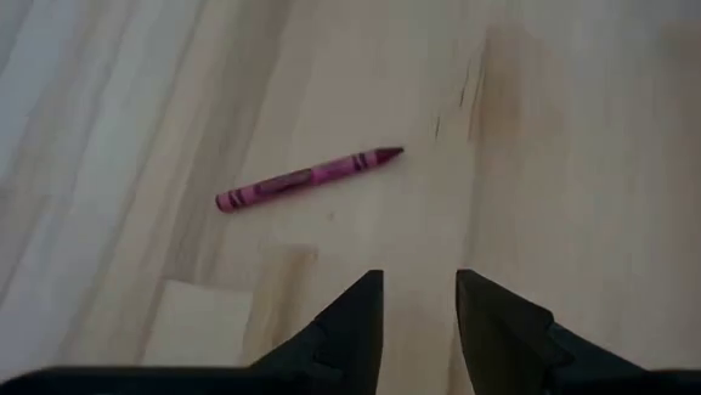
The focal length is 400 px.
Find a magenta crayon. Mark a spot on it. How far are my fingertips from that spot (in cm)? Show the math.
Where the fingertips would meet: pixel (428, 291), depth ≈ 11.0 cm
Magenta crayon: pixel (352, 164), depth ≈ 19.4 cm
Forward = object depth - fingertip depth = 19.4 - 11.0 = 8.4 cm
Right of the fingertips ≈ -2.9 cm
Down from the fingertips ≈ -4.8 cm
Straight-line distance = √(forward² + right² + down²) = √(8.4² + (-2.9)² + (-4.8)²) = 10.1 cm
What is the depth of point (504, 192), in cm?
19.4
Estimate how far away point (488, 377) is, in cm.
8.5
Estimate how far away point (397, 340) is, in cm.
17.6
